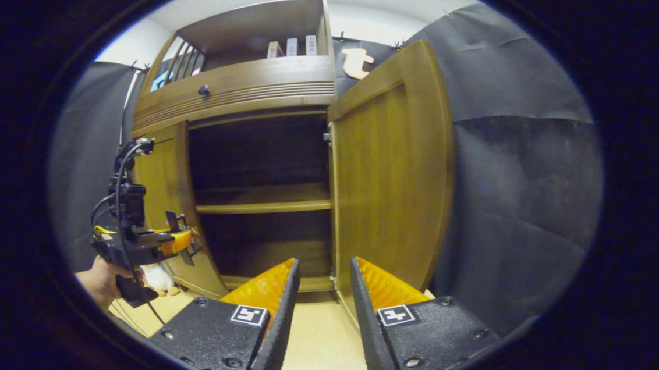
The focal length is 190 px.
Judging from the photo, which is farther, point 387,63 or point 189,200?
point 189,200

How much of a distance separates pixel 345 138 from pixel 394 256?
0.204m

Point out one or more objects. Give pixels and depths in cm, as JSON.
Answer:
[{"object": "knob", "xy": [204, 91], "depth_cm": 29.2}]

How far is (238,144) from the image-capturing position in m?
0.610

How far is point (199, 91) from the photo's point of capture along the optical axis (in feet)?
0.943

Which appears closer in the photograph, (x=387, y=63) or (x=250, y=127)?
(x=387, y=63)

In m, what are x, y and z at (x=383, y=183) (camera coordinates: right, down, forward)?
(0.056, -0.002, 0.187)

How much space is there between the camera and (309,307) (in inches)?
18.64

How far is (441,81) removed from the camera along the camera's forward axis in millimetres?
89

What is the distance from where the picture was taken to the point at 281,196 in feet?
1.518

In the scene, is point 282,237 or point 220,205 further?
point 282,237

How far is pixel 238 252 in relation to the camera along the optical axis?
0.619 m

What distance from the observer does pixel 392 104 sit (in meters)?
0.149

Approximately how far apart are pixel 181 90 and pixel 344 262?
1.962 feet

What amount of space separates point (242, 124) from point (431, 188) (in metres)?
0.429

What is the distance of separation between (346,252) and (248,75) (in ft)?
1.545

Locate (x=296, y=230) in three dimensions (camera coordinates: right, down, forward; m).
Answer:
(-0.140, 0.218, 0.755)

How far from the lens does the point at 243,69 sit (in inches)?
12.33
